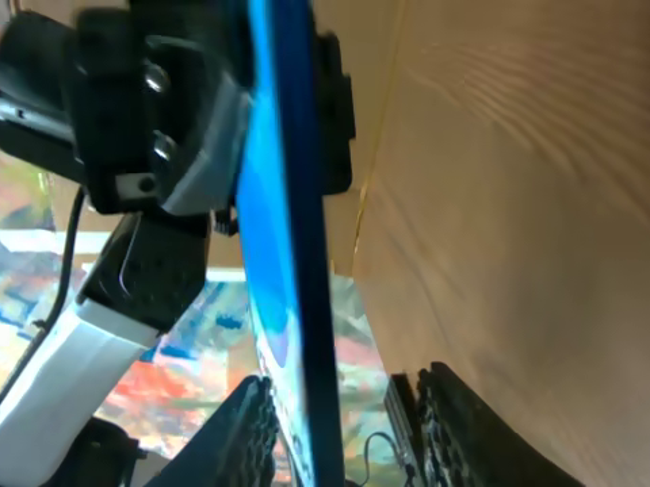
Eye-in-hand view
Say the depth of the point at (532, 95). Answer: Approximately 38.5 cm.
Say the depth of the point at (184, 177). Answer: Approximately 13.2 cm.
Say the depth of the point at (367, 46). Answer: Approximately 75.1 cm.
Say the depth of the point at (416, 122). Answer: Approximately 64.6 cm.
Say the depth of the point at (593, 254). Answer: Approximately 31.3 cm.
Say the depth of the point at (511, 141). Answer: Approximately 41.4 cm.
